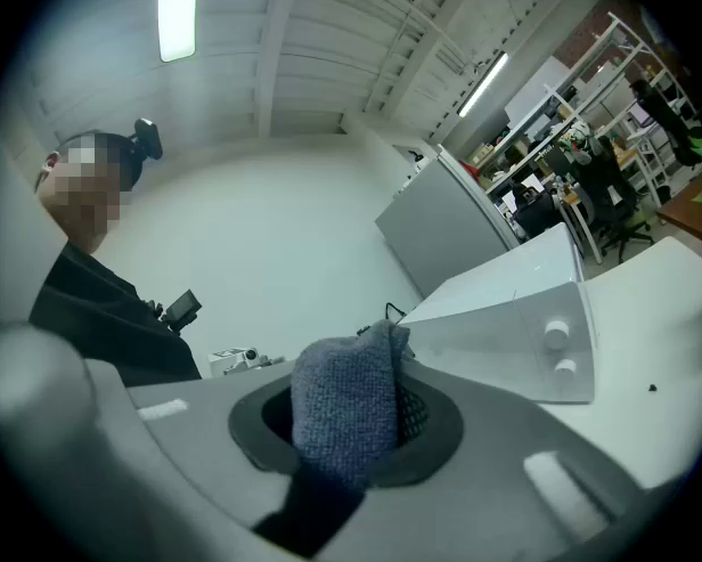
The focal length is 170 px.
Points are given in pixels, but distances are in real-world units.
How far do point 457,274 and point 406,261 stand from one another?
0.298 m

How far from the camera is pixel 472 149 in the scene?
235.5cm

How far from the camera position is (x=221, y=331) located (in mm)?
663

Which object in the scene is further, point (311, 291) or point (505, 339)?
point (311, 291)

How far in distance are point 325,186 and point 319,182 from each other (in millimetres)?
51

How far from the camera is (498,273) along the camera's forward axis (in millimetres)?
316

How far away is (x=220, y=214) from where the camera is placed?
82.7 centimetres

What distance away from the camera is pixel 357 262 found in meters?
1.016

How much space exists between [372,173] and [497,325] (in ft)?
5.136

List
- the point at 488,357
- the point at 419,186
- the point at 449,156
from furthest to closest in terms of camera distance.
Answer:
the point at 419,186 > the point at 449,156 > the point at 488,357

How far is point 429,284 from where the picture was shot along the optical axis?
3.039ft

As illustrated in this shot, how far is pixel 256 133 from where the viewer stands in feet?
3.760

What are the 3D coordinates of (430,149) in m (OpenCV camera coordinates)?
(0.963, -1.586, 1.657)

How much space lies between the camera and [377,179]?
1395mm

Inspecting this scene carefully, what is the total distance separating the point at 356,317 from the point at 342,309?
0.084m

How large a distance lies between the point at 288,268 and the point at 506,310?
87.5cm

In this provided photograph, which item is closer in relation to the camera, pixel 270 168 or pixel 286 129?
pixel 270 168

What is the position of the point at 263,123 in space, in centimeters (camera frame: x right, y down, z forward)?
(-73.6, -130.2, 102.6)

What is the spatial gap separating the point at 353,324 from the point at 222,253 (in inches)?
30.64

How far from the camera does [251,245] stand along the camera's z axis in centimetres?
83.8

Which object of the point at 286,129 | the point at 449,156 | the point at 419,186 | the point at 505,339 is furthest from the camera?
the point at 286,129

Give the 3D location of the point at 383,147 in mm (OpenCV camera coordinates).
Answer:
(296, -1219, 1312)

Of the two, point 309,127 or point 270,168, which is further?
point 309,127
